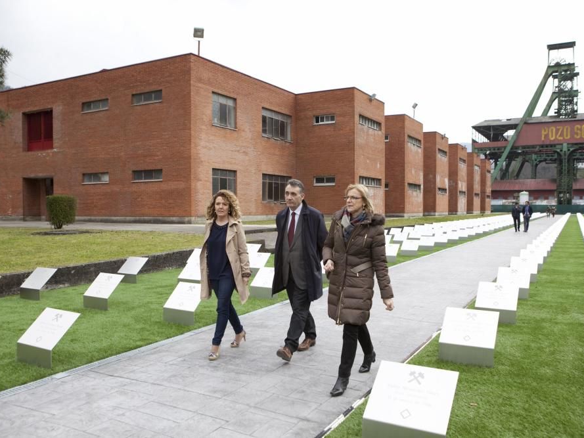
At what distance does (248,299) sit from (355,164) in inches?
1171

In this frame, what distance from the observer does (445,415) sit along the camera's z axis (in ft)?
9.81

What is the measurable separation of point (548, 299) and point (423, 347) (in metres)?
4.01

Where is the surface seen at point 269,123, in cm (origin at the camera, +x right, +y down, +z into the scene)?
(-163, -705, 3520)

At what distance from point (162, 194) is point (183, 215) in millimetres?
2074

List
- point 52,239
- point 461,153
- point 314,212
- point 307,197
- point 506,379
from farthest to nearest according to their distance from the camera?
point 461,153 > point 307,197 > point 52,239 > point 314,212 > point 506,379

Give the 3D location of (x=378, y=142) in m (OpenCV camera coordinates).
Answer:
(7.53, -6.61, 41.33)

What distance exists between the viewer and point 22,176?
114ft

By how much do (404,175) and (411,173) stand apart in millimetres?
2189

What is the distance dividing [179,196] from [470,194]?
59523mm

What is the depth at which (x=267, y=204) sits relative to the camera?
34.4 metres

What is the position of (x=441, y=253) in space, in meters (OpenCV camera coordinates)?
(5.14, 1.17, 16.31)

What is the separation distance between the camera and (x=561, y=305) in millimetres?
7690

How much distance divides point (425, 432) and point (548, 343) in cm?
335

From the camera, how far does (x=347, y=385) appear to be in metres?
4.22

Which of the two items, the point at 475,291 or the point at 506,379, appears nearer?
the point at 506,379

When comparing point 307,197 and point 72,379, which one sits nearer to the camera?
point 72,379

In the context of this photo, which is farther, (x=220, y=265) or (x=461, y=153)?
(x=461, y=153)

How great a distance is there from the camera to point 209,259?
5.32 meters

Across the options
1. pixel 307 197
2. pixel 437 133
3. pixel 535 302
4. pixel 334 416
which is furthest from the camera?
pixel 437 133

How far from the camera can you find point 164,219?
28.1 meters

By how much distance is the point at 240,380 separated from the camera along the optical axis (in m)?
4.39

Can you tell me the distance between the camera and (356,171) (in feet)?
122
